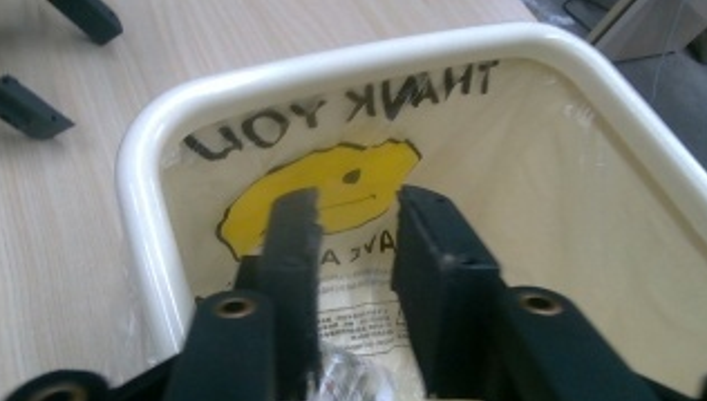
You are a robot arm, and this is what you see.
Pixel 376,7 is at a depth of 0.39m.
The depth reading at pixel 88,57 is 0.28m.
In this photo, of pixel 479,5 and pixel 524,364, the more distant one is pixel 479,5.
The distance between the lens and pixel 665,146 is 0.15m.
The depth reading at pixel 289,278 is 0.08m.
